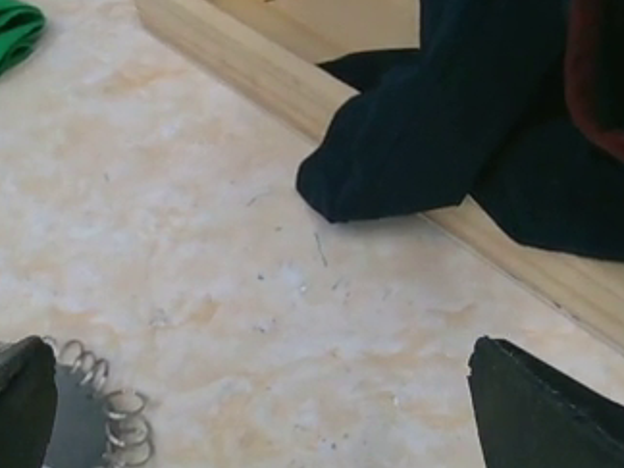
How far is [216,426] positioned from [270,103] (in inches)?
8.63

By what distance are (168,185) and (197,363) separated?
0.13 metres

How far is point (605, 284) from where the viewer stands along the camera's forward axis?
367 millimetres

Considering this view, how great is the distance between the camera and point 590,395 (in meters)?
0.11

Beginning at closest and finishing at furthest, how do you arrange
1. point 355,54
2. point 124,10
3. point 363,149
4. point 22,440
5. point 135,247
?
point 22,440 → point 363,149 → point 135,247 → point 355,54 → point 124,10

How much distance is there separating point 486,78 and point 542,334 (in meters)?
0.14

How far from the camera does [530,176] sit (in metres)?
0.38

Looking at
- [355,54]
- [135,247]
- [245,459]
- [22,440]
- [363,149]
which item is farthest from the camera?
[355,54]

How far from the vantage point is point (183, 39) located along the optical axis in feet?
1.75

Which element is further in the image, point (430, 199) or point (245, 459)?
point (430, 199)

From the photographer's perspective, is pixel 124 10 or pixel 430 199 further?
pixel 124 10

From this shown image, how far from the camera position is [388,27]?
549mm

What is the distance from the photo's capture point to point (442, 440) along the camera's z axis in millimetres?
372

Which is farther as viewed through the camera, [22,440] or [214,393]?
[214,393]

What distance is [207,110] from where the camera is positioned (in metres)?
0.52

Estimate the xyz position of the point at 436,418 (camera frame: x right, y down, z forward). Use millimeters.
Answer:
(62, 93, 378)

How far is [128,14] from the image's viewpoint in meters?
0.58

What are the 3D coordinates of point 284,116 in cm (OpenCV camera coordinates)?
(-1.9, -7.7, 49.7)

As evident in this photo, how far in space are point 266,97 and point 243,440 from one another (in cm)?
22.6

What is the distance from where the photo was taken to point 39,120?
0.52 meters

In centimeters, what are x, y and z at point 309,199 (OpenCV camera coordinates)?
(-0.2, -2.0, 44.6)

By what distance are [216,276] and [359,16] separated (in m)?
0.24

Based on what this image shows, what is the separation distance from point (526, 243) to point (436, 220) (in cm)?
7.6
